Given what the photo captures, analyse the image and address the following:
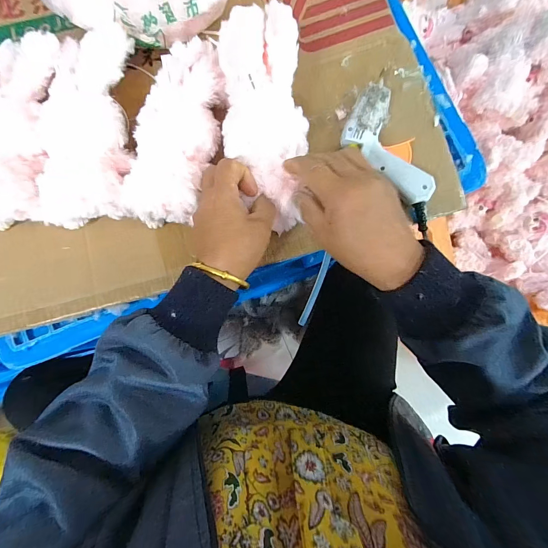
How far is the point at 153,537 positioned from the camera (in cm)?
18.2

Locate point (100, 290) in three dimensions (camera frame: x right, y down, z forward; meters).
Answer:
(-0.206, 0.018, 0.346)

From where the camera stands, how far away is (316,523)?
8.14 inches

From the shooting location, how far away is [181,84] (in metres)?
0.322

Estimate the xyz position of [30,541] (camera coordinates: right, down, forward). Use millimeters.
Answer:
(-148, 161, 181)

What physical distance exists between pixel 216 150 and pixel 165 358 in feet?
0.774

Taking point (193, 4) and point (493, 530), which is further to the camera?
point (193, 4)

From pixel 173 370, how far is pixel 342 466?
158 mm

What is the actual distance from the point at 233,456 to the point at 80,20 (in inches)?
19.94

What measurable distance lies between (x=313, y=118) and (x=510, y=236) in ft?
2.223

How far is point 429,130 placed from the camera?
0.363 m

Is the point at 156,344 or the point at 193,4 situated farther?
the point at 193,4

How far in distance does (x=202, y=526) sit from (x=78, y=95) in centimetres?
41.5

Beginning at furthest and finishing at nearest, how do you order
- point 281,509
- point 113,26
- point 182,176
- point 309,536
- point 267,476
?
1. point 113,26
2. point 182,176
3. point 267,476
4. point 281,509
5. point 309,536

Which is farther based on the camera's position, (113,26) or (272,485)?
(113,26)

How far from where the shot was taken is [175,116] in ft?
1.021

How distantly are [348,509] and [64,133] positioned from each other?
0.442 m

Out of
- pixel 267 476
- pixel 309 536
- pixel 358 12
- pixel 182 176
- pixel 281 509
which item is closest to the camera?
pixel 309 536

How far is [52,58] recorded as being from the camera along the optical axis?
12.79 inches

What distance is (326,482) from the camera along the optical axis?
0.793 ft

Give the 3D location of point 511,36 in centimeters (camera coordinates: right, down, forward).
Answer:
(50.7, -51.0, 65.4)

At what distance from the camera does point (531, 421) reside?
238mm

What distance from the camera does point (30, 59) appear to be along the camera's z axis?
12.59 inches
